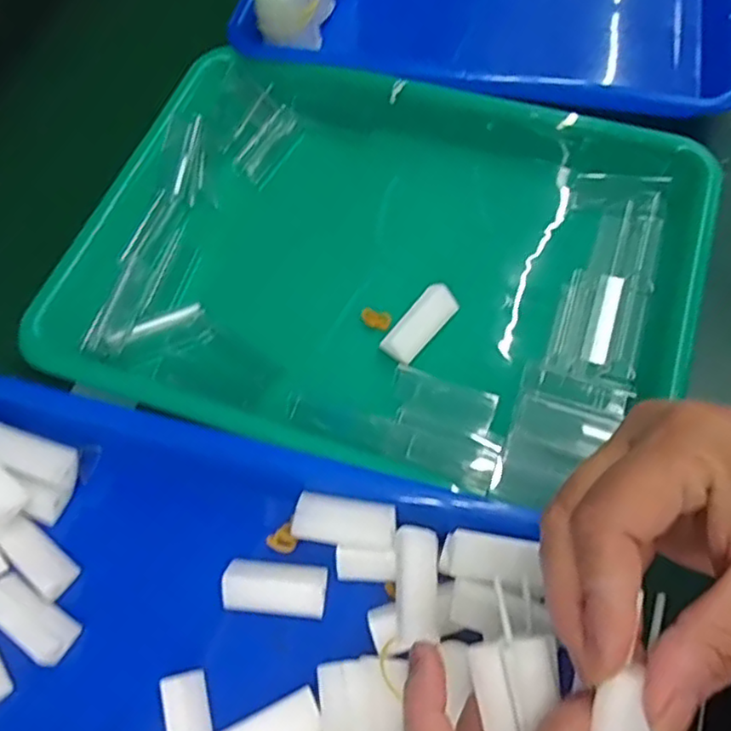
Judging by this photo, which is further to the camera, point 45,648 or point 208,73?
point 208,73

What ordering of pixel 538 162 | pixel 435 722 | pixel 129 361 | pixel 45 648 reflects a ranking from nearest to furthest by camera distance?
1. pixel 435 722
2. pixel 45 648
3. pixel 129 361
4. pixel 538 162

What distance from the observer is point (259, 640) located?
0.961ft

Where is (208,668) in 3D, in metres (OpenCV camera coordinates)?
(-0.070, 0.136, 0.290)

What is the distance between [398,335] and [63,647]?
21.5cm

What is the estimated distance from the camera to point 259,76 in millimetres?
413

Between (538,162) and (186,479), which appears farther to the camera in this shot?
(538,162)

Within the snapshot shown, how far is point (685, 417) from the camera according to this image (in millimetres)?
187

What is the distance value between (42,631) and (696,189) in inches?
15.90

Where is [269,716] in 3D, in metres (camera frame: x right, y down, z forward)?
(-0.039, 0.143, 0.262)

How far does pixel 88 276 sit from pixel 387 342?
0.172 metres

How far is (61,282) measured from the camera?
35.4 cm

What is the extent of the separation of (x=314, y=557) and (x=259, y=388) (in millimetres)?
93

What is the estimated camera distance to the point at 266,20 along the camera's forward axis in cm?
41.5

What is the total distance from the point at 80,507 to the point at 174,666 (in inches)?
3.54

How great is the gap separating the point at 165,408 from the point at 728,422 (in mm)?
243

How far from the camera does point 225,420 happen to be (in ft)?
1.029

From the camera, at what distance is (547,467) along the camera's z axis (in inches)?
11.66

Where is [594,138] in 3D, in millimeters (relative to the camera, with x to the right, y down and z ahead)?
(136, -135, 381)

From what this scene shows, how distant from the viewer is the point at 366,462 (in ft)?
0.994

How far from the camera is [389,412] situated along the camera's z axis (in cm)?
33.2

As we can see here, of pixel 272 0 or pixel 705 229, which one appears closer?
pixel 705 229

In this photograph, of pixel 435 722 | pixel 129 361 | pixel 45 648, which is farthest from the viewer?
pixel 129 361
